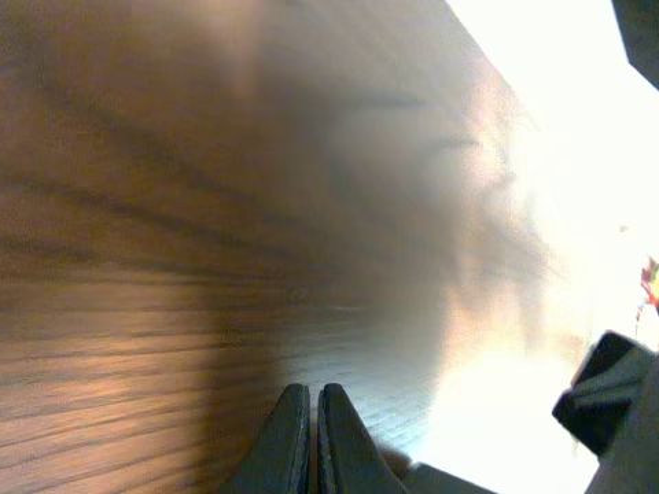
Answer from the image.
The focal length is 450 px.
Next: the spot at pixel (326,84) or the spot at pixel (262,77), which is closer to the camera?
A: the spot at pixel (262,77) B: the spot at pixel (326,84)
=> A
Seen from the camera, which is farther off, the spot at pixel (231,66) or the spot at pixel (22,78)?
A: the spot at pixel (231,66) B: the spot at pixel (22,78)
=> A
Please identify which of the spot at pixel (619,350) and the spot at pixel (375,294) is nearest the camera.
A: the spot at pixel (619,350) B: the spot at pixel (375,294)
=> B
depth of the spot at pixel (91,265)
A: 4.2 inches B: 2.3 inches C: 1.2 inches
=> A
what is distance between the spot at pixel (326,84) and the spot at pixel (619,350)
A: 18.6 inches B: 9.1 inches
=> B
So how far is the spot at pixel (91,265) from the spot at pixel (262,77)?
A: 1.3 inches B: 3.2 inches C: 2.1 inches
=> B
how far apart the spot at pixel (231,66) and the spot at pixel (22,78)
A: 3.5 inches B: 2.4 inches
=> B
